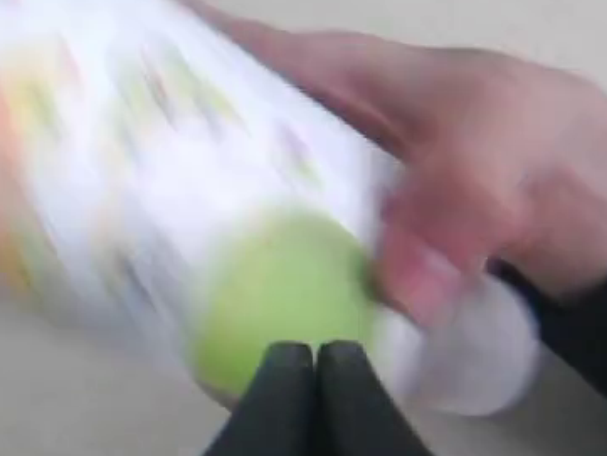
**Question:** checking depth order, pixel [36, 259] or pixel [22, 426] nearer the camera?
**Answer:** Closer: pixel [36, 259]

**Question:** Which is further off, pixel [565, 327] or pixel [182, 414]?
**Answer:** My answer is pixel [182, 414].

**Question:** Distance from pixel [565, 327] to pixel [22, 426]?
**Answer:** Around 0.210 m.

**Question:** I'm checking: pixel [569, 238] further than 0.3 m from the camera?
**Answer:** No

**Question:** Let me know the depth of pixel [579, 434].
**Answer:** Pixel [579, 434] sits about 0.390 m away.

**Question:** Pixel [569, 238] is how far from pixel [182, 414]?
**Answer:** Close to 0.192 m.

